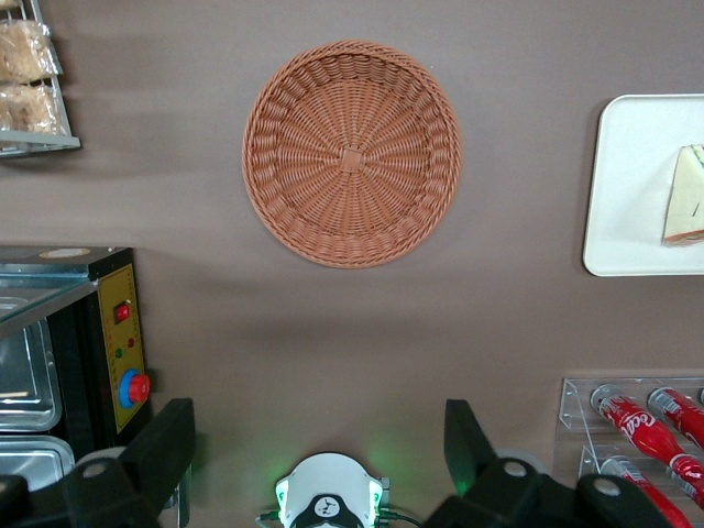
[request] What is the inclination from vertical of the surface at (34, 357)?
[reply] about 81°
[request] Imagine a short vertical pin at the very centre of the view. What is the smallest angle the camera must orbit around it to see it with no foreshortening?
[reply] about 76°
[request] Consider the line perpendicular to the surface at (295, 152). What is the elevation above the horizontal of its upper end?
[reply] about 88°
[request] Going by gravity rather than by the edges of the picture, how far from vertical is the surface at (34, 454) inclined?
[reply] about 81°
